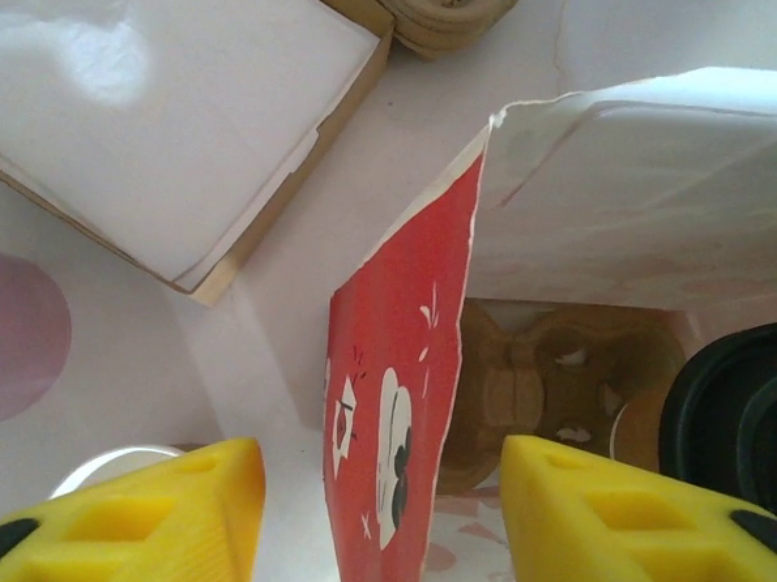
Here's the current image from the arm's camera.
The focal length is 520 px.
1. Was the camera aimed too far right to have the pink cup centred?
Yes.
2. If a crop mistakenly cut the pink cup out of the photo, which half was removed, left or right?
Left.
